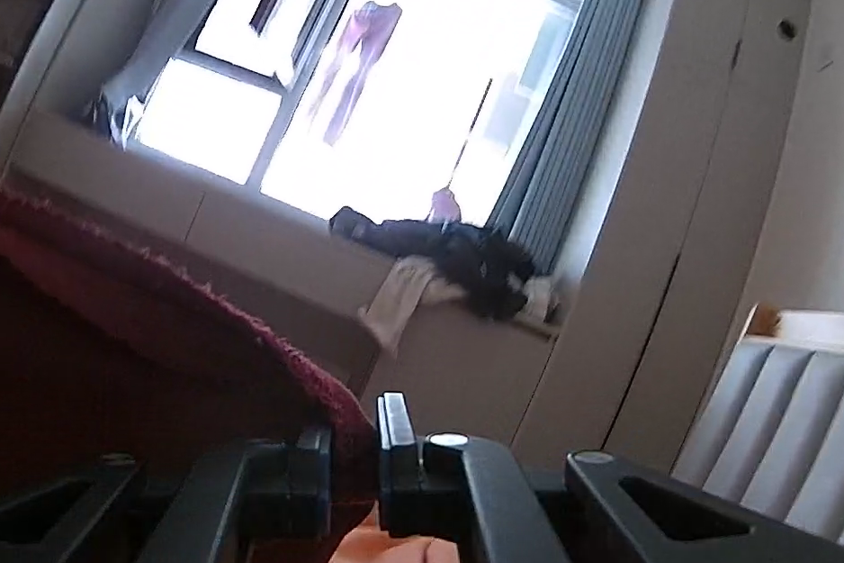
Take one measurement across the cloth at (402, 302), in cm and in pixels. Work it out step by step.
Actual size ≈ 25.9 cm
Edge pixels: (368, 330), (439, 272)
Apparent size = √((439 − 368)² + (330 − 272)²) = 92 px
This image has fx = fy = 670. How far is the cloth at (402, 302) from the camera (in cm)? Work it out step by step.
Distance from the camera = focal length × actual size / apparent size = 670 × 25.9 / 92 = 188.6 cm
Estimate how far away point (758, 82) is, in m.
1.94
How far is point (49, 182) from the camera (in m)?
2.02
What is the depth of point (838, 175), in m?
1.55
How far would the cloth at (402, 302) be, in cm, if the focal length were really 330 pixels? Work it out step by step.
Distance from the camera = focal length × actual size / apparent size = 330 × 25.9 / 92 = 92.9 cm
